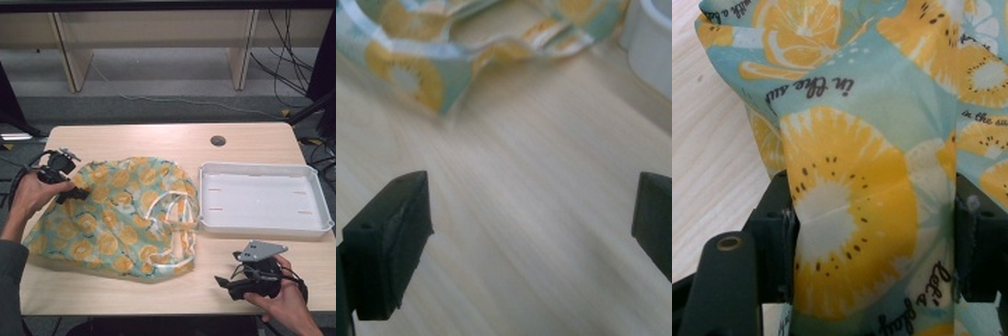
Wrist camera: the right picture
Q: I need to know: is the bag near (x=860, y=140) over 10 centimetres from the camera?
A: no
Q: Estimate the camera's range to the spot at (x=892, y=263). Roughly is fine. Write numbers in words.
A: seven centimetres
Q: Where along the depth axis is the spot at (x=717, y=205), counting from the camera? Roughly is fine. Write numbers in words.
A: nineteen centimetres
Q: Can you tell how far the spot at (x=851, y=141) is from the camera? Roughly is fine. Write numbers in words.
A: seven centimetres
Q: Need depth of the spot at (x=844, y=308) from the camera. Roughly is fine. Write numbers in words.
A: seven centimetres
